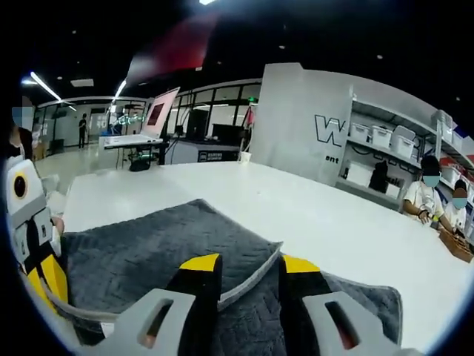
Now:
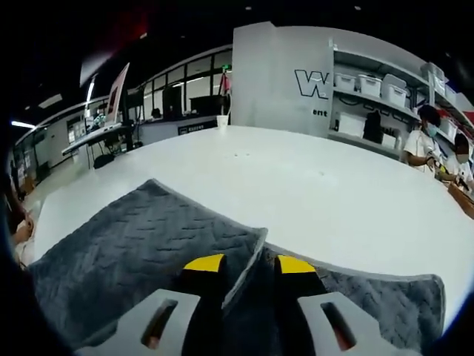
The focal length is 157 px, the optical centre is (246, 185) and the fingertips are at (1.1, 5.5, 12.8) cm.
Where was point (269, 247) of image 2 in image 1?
[281, 254]
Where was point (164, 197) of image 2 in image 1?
[212, 214]
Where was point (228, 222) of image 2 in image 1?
[258, 237]
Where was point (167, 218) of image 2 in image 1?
[215, 228]
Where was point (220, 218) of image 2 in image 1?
[252, 234]
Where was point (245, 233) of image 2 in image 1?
[267, 245]
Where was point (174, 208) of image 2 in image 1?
[221, 223]
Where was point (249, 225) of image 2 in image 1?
[271, 240]
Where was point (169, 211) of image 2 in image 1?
[217, 223]
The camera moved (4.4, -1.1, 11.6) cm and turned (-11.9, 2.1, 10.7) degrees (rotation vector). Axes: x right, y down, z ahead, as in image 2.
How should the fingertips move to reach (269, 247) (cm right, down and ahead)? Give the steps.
In image 1: (281, 254)
Lens distortion: too large to triangulate
Estimated depth ≈ 15.2 cm
Right of the camera ≈ 2.4 cm
Down from the camera ≈ 6.4 cm
Offset = (right, down, depth) − fingertips = (2.4, 6.4, 15.2) − (1.1, 5.5, 12.8) = (1.3, 0.9, 2.4) cm
Would closing now pinch that exact spot? no
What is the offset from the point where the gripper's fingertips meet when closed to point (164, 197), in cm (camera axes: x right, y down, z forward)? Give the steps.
In image 1: (212, 214)
Lens distortion: too large to triangulate
Estimated depth ≈ 20.7 cm
Right of the camera ≈ -12.1 cm
Down from the camera ≈ 1.8 cm
Offset = (right, down, depth) − fingertips = (-12.1, 1.8, 20.7) − (1.1, 5.5, 12.8) = (-13.2, -3.7, 7.9) cm
Would closing now pinch that exact spot? no
